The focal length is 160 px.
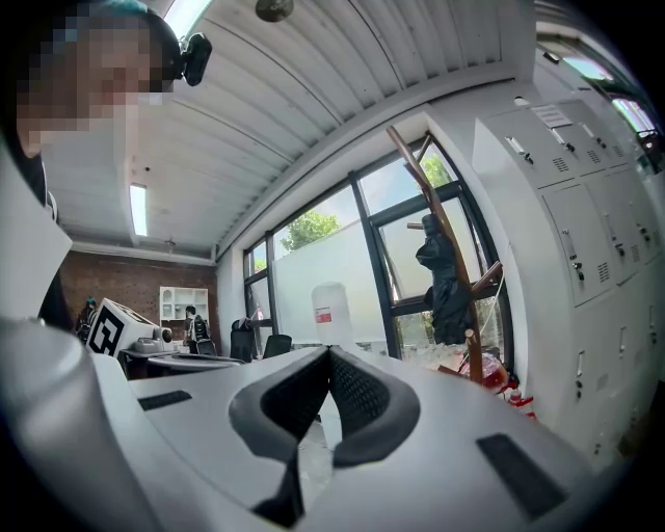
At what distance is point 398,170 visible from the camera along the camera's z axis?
1404 mm

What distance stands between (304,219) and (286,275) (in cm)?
81.7

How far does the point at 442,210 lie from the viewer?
0.33m

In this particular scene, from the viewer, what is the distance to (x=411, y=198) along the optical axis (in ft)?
4.04

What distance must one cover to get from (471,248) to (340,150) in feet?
5.08

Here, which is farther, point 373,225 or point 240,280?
point 240,280

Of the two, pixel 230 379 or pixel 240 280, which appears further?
pixel 240 280

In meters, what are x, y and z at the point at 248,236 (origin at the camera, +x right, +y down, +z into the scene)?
(-1.456, -0.537, 2.534)

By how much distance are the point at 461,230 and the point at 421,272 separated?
1.679 feet

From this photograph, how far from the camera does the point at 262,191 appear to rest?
2.02 metres

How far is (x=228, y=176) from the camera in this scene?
5.241 feet

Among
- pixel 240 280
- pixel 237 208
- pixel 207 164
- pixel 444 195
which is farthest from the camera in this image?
pixel 240 280

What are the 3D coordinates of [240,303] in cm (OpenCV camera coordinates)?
(-170.8, 69.0, 265.1)

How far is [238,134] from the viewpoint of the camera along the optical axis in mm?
1150

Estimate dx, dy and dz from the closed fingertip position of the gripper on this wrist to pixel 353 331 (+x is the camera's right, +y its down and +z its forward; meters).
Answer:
(0.222, 0.589, 1.368)

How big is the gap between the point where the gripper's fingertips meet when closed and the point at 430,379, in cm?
7.3

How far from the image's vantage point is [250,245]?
286.5 centimetres

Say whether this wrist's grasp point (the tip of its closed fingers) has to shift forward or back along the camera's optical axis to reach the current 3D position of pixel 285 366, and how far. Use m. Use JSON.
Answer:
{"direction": "back", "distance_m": 0.021}

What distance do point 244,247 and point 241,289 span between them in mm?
827

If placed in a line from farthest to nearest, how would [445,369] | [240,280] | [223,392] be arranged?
[240,280]
[445,369]
[223,392]

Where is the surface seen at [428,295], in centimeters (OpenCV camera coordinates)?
(22.3, 6.6, 32.7)

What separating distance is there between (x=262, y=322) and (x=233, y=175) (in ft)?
7.26

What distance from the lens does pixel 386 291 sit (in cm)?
125.8

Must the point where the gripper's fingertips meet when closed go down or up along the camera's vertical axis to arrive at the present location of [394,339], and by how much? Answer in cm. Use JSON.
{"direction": "down", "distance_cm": 53.9}

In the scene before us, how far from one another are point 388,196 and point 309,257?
1127 mm

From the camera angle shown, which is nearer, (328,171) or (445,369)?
(445,369)

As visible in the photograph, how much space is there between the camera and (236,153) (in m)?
1.34
